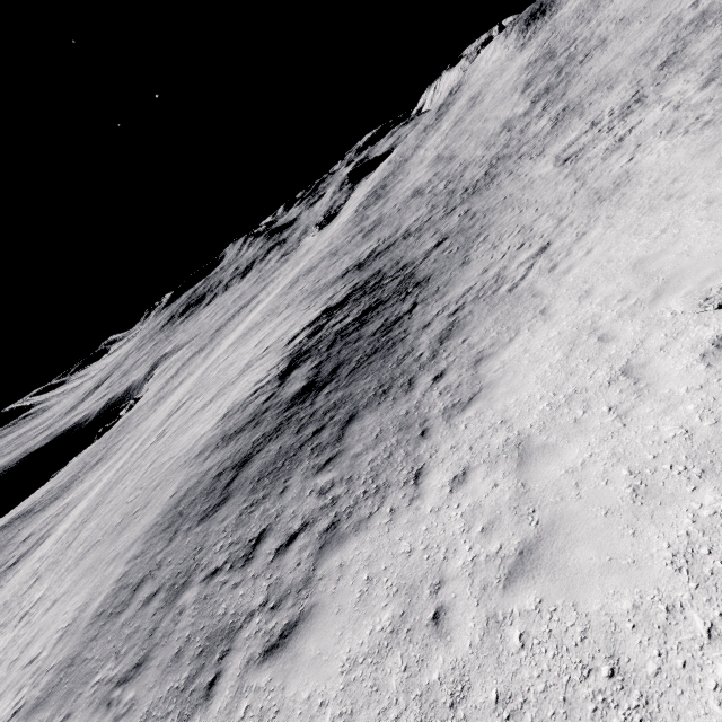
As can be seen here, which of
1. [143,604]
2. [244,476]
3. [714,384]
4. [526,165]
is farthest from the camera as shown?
[526,165]

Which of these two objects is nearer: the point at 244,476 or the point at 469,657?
the point at 469,657

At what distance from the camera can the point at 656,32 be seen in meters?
28.1

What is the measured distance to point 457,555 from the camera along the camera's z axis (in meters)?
5.21

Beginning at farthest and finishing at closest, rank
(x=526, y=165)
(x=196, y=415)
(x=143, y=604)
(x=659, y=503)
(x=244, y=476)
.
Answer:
(x=526, y=165)
(x=196, y=415)
(x=244, y=476)
(x=143, y=604)
(x=659, y=503)

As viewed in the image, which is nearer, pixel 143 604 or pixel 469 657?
pixel 469 657

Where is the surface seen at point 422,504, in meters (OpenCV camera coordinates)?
(1.12, 2.61, 6.56)

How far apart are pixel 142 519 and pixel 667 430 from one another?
1571 centimetres

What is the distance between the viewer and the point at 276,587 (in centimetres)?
690

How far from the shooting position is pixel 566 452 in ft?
17.8

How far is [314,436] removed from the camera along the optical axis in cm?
1127

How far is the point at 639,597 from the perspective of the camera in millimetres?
3449

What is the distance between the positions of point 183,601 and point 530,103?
50.5m

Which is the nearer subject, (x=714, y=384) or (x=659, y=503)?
(x=659, y=503)

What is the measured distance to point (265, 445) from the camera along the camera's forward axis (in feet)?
40.8

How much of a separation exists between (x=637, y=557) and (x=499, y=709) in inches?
80.1

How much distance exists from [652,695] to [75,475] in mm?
68008

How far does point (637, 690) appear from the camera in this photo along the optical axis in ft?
9.71

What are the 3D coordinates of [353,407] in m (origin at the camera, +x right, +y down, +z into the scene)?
(-0.23, 1.49, 11.50)

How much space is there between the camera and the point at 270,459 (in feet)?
37.4

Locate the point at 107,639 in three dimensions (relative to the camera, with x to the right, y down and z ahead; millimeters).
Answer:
(-5952, 6536, 8484)

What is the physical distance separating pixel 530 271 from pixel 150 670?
14.5m

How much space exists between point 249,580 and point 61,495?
56.1 meters
